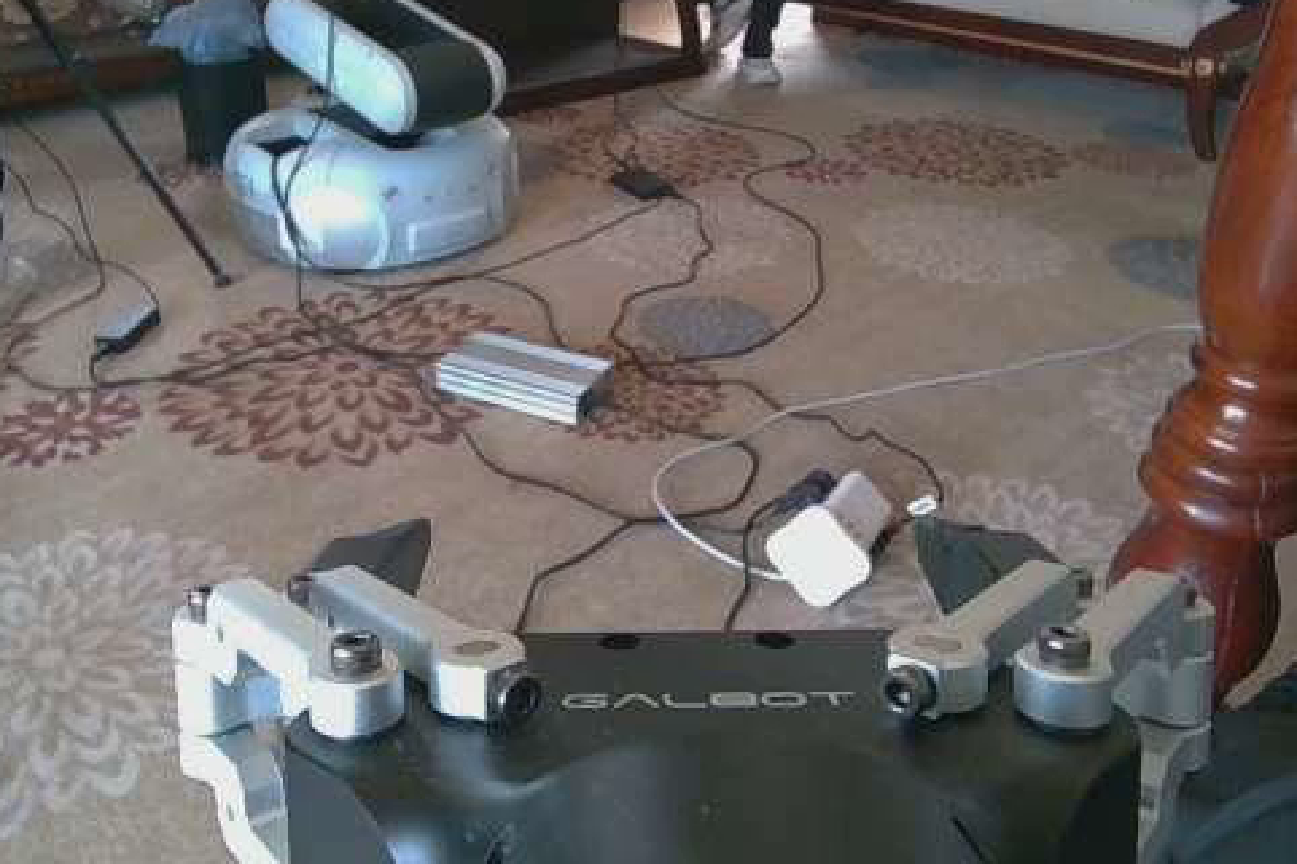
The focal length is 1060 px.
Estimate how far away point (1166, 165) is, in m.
2.758
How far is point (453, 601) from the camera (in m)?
1.236
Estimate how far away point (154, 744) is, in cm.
104.2
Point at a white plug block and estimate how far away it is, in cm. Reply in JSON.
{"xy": [819, 550], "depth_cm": 121.6}
